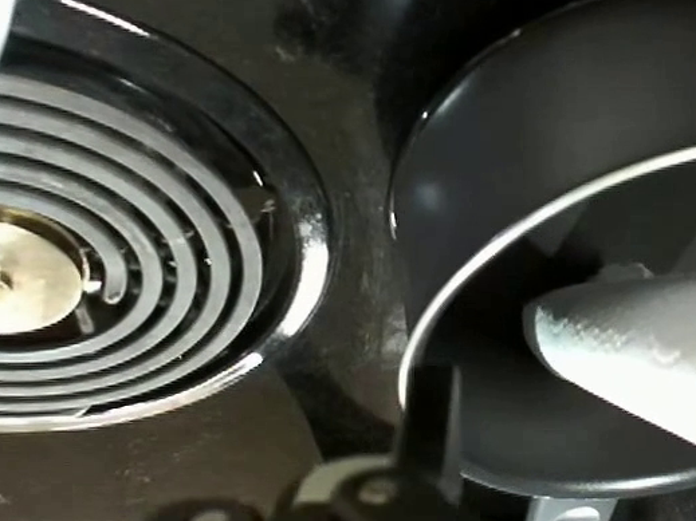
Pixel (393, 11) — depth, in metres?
0.315 metres.
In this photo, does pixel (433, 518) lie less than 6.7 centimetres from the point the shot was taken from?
Nope.
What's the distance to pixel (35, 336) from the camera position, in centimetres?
41.0 centimetres.
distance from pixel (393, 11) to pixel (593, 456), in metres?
0.189 metres.
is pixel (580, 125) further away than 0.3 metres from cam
Nope.
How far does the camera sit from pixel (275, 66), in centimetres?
32.9 centimetres.
